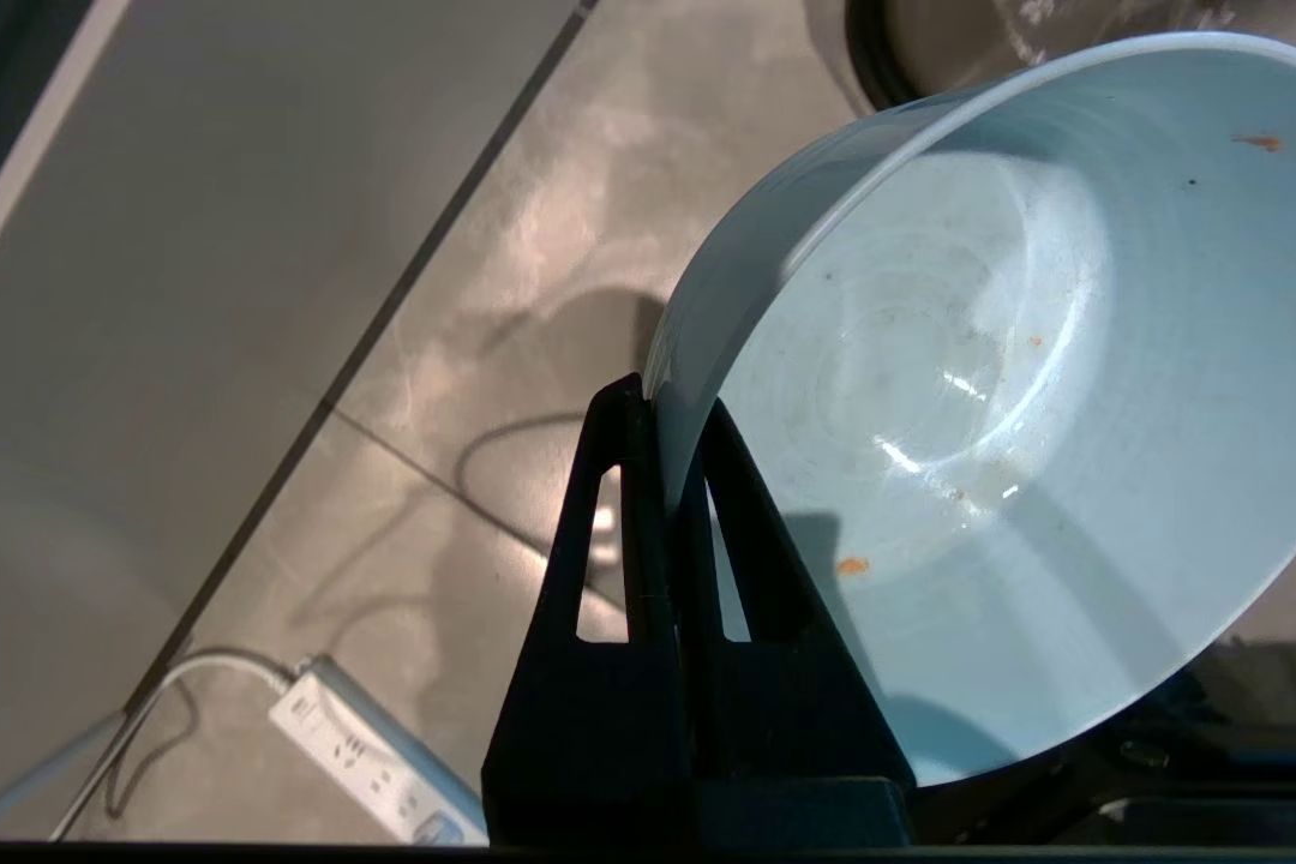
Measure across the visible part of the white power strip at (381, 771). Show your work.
Physical size ~ 6.3 cm
Edges: (356, 799), (413, 738)
Size in pixels = sqrt((413 - 356)**2 + (799 - 738)**2) = 83 px
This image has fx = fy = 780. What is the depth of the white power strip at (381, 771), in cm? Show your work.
Distance from the camera = focal length * physical size / size in pixels = 780 * 6.3 / 83 = 59.2 cm
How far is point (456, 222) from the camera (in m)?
0.594
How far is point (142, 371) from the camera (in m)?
0.309
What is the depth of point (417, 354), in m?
0.609
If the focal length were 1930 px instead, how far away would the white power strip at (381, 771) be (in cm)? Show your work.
Distance from the camera = focal length * physical size / size in pixels = 1930 * 6.3 / 83 = 146.5 cm
